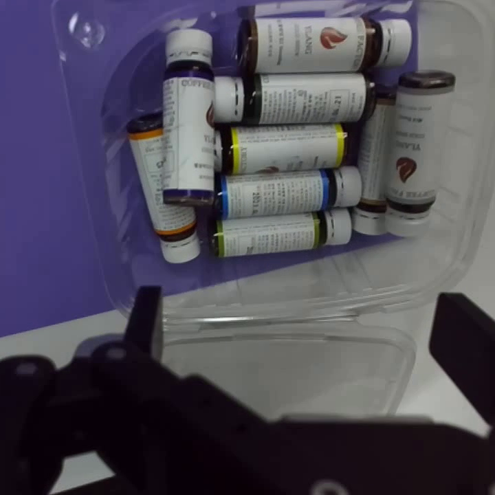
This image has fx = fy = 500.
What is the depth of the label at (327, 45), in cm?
23.1
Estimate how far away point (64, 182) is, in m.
0.273
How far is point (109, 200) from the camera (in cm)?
28.0
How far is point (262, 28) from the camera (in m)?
0.224
